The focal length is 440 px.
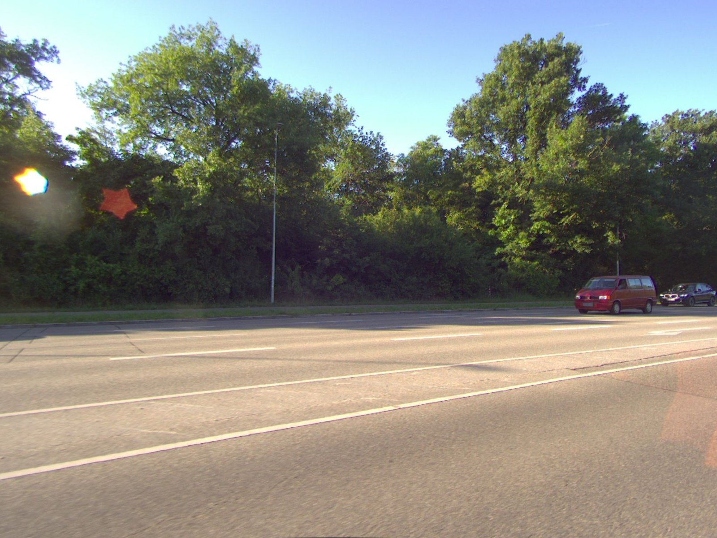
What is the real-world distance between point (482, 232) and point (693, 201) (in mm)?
19172

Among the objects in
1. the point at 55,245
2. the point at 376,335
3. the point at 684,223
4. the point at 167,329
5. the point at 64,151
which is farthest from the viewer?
the point at 684,223

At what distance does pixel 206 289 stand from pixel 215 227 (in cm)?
391

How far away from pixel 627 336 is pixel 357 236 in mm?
19877

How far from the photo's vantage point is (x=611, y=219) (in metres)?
36.3

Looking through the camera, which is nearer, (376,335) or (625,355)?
(625,355)

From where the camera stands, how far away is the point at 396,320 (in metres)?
15.4

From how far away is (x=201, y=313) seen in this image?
18.4m

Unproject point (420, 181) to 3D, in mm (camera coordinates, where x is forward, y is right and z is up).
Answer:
(45058, 6244, 8507)

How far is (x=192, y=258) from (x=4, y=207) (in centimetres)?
914

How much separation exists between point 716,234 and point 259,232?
1548 inches

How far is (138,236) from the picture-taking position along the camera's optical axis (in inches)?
869

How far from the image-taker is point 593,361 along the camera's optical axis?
26.3ft

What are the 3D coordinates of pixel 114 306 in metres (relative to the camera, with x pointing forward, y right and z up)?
(19.96, -11.31, -1.67)

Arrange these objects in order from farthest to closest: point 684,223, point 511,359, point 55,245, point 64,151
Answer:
1. point 684,223
2. point 64,151
3. point 55,245
4. point 511,359

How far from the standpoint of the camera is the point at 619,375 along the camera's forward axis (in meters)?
6.86

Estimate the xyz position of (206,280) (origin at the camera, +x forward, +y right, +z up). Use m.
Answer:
(23.60, -8.25, -0.61)

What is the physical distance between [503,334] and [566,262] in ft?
102

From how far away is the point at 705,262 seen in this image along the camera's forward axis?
49.1 meters

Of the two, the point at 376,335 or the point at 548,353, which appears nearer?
the point at 548,353

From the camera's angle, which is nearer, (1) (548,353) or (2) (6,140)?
(1) (548,353)

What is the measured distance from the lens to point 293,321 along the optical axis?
14.8 meters

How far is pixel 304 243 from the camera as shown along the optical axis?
28.9 m
